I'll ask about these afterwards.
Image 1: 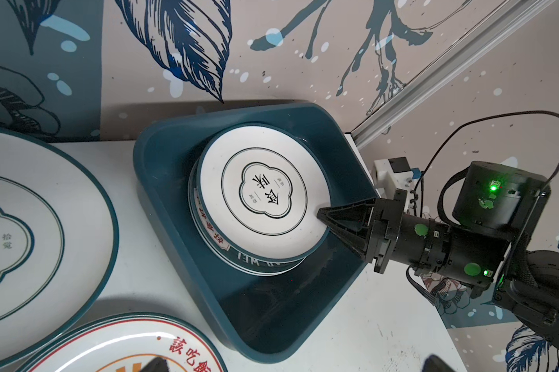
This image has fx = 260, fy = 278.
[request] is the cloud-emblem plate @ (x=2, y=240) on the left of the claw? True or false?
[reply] True.
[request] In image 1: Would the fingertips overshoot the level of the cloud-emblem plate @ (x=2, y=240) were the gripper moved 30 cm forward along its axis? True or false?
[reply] True.
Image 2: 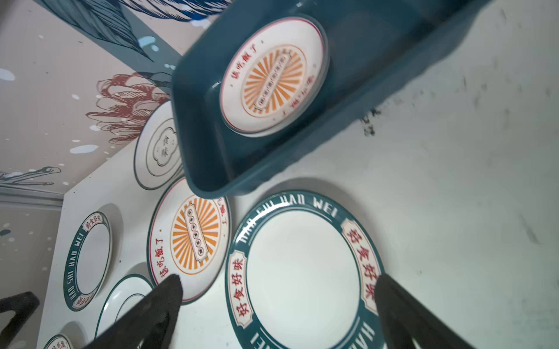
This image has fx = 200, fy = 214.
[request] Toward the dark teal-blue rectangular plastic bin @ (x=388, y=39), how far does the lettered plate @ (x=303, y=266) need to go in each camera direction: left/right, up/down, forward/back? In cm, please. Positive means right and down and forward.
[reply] [+10.3, -24.9, +1.0]
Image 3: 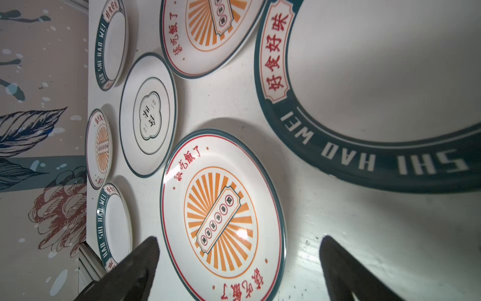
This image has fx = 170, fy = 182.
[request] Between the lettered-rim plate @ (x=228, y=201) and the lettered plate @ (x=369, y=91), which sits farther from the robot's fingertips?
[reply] lettered plate
